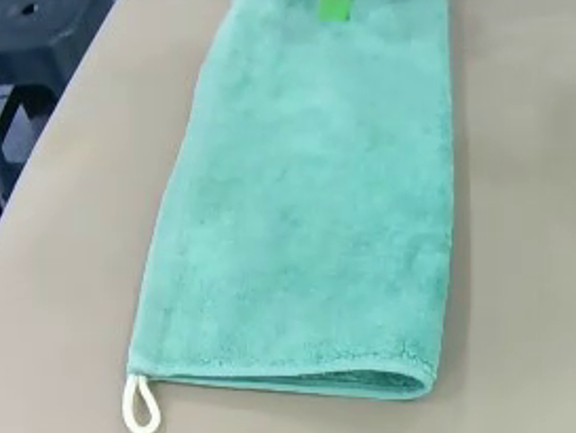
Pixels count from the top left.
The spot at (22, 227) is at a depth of 47.8 centimeters.
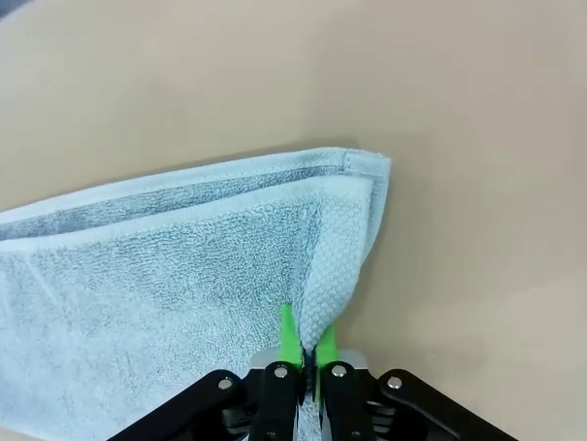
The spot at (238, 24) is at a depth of 13.3 centimeters.
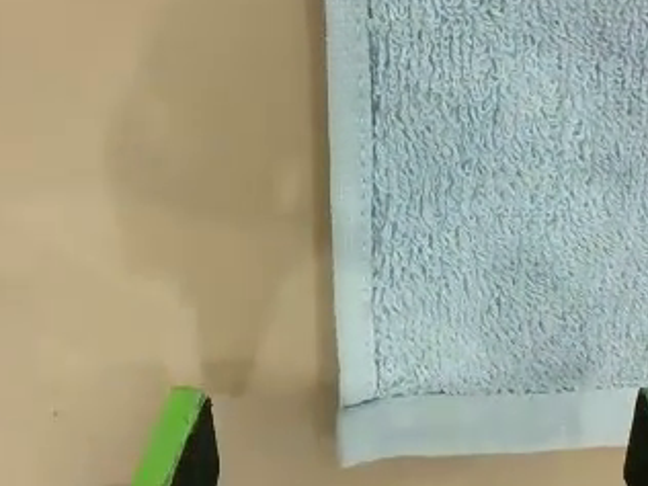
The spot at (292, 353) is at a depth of 15.4 centimeters.
